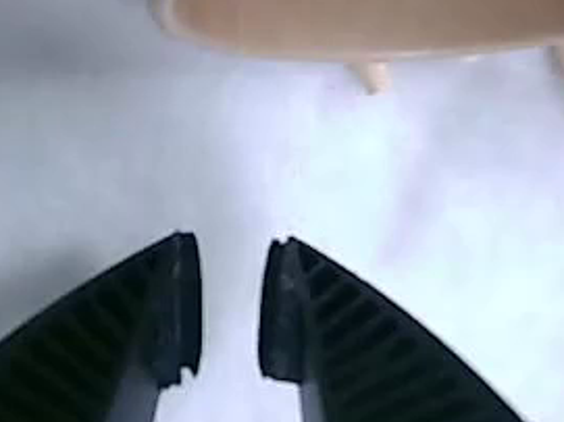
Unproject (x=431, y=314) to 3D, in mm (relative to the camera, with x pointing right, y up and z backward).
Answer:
(23, -16, -146)

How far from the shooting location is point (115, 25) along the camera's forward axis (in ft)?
0.43

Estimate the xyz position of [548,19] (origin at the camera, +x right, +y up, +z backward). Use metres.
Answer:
(0.037, 0.027, -0.132)

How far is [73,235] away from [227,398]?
0.03 m

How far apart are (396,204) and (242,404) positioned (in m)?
0.04

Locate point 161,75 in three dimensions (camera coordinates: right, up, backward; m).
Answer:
(-0.017, 0.019, -0.133)

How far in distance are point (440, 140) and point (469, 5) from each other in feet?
0.07

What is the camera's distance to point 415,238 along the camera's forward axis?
0.473 feet

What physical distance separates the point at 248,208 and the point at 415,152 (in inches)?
1.06

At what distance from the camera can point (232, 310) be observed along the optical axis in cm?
13.8

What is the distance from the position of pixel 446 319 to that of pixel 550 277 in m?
0.02

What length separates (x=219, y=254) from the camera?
137mm

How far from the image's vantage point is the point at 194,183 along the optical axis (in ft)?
0.44

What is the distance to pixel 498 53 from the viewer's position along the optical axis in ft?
0.47

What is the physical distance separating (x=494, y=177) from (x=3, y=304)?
0.246 feet

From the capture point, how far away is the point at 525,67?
0.15 meters

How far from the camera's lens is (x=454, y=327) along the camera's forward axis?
0.484 ft

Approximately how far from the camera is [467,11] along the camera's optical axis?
13.6 cm
